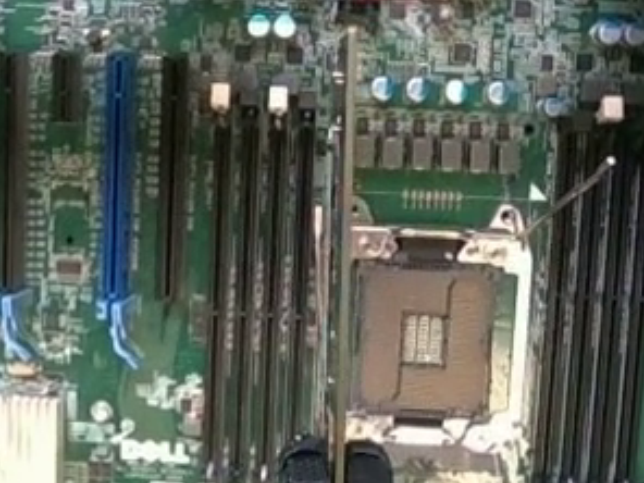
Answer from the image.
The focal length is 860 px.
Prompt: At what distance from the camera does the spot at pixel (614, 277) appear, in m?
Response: 0.320 meters

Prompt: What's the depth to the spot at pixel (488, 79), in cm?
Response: 31.6 centimeters

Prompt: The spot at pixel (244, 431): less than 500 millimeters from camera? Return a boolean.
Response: True

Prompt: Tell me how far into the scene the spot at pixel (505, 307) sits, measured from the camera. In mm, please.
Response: 324 millimeters

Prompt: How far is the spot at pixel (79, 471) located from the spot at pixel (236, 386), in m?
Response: 0.072 meters

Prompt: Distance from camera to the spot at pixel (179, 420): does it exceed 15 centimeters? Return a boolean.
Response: True

